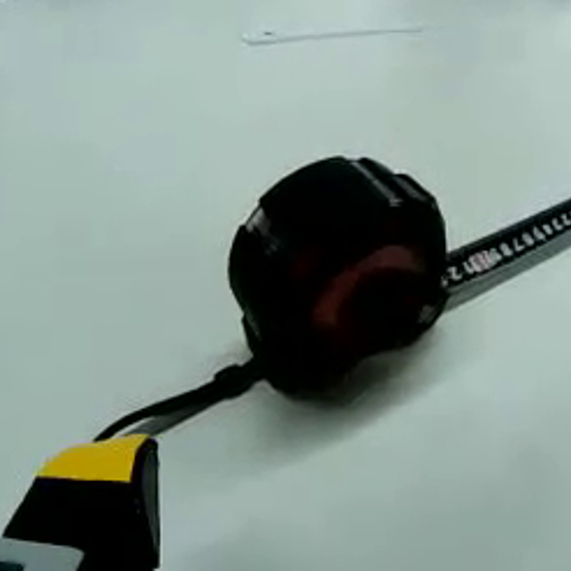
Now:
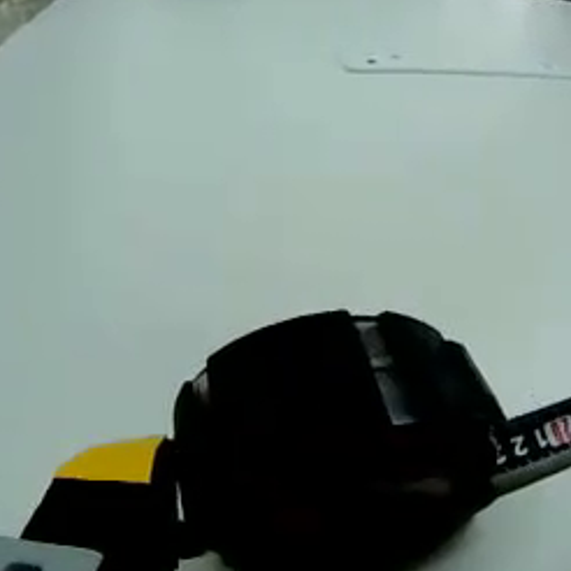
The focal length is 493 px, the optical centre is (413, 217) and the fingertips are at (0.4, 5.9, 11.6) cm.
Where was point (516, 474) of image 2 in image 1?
[455, 295]
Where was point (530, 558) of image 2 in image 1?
[480, 363]
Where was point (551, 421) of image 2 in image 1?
[473, 255]
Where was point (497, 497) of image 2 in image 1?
[446, 313]
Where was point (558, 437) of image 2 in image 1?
[480, 266]
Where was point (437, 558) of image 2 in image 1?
[408, 355]
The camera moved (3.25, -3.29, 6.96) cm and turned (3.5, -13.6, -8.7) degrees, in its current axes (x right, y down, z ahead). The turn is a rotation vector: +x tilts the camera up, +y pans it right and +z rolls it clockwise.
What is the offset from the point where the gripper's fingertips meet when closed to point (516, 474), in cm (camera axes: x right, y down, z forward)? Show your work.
Same point in image 1: (455, 295)
Lens distortion: too large to triangulate
Depth ~ 16.2 cm
Right of the camera ~ 3.8 cm
Down from the camera ~ 9.5 cm
From the fingertips = (right, down, depth) - fingertips = (3.8, 9.5, 16.2) - (0.4, 5.9, 11.6) = (3.4, 3.6, 4.6) cm
If I closed now, would that point be between the fingertips? no
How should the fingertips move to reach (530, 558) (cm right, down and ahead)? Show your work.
Same point in image 1: (480, 363)
Lens distortion: too large to triangulate
Depth ~ 13.8 cm
Right of the camera ~ 4.1 cm
Down from the camera ~ 11.9 cm
From the fingertips = (right, down, depth) - fingertips = (4.1, 11.9, 13.8) - (0.4, 5.9, 11.6) = (3.7, 6.0, 2.2) cm
If I closed now, would that point be between the fingertips? no
